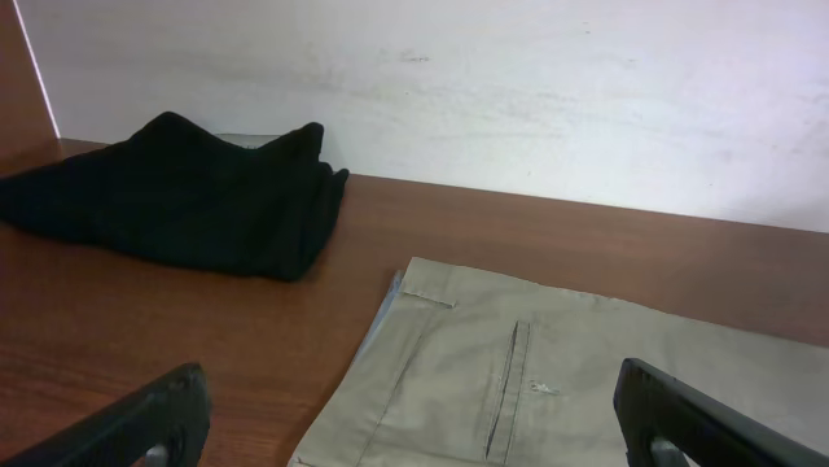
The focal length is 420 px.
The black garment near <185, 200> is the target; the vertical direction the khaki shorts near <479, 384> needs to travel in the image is up.
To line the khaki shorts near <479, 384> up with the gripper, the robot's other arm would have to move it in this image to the left.
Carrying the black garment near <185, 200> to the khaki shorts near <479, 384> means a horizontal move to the right in the frame.
